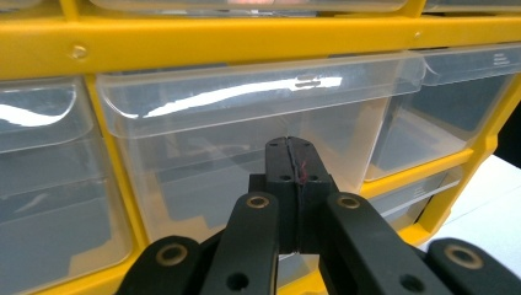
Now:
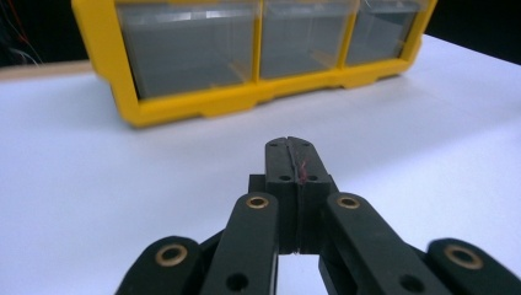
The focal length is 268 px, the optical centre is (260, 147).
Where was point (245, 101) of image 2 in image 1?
out of view
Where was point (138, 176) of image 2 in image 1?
out of view
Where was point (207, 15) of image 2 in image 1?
out of view
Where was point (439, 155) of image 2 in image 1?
out of view
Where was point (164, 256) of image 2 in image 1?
on the gripper
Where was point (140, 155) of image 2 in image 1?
out of view
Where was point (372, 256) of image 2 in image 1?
on the gripper
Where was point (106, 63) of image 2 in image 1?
out of view
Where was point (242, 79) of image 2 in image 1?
out of view
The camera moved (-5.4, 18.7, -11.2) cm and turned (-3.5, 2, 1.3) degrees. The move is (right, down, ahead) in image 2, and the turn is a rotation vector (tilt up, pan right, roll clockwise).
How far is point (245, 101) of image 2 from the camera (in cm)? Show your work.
Match in image 1: out of view, so can't triangulate
Depth ~ 28.5 cm
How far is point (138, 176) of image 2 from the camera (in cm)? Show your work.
Match in image 1: out of view, so can't triangulate
Depth ~ 20.6 cm
